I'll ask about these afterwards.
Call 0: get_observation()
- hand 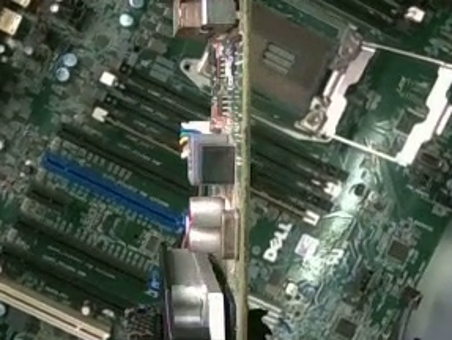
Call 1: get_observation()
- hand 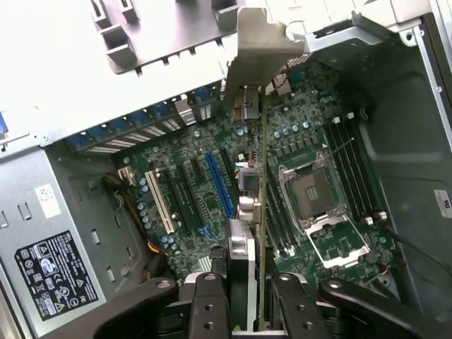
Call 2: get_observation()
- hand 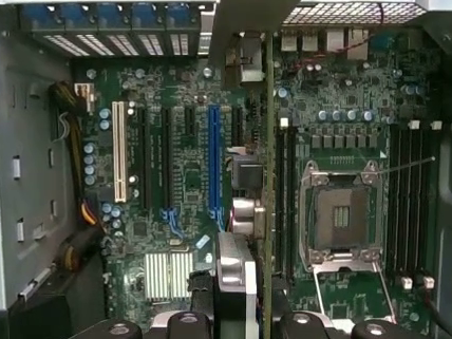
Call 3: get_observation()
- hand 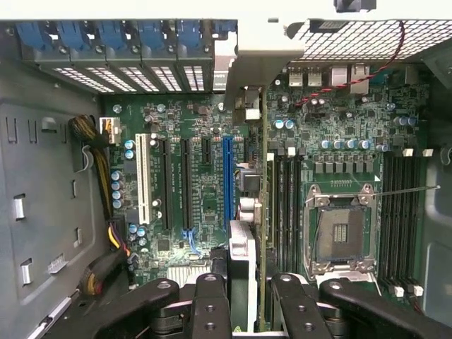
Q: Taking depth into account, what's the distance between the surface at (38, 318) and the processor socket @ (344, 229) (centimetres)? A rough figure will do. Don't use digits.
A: twenty-seven centimetres
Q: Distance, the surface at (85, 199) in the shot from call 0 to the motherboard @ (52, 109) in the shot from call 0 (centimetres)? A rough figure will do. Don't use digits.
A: six centimetres
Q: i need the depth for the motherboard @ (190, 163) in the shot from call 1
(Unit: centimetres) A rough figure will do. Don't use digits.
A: thirty-seven centimetres
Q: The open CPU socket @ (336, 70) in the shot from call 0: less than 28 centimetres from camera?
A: no
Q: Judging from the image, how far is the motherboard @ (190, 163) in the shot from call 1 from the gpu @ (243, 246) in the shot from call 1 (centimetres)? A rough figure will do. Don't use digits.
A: twenty-six centimetres
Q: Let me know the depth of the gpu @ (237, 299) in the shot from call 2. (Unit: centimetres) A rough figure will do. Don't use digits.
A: twelve centimetres
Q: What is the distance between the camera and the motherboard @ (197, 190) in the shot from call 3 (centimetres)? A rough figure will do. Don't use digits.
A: twenty-eight centimetres
